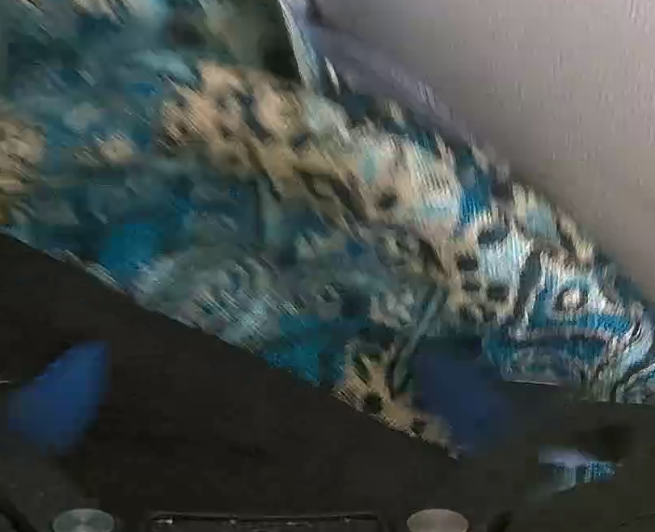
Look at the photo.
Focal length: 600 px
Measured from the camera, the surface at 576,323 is 15.0 cm away.
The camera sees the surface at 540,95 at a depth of 14.4 cm.
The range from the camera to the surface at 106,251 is 16.2 cm.
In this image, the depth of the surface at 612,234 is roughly 14.5 cm.
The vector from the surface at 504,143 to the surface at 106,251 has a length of 11.5 cm.
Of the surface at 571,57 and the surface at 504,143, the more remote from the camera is the surface at 504,143.
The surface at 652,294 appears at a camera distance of 14.2 cm.
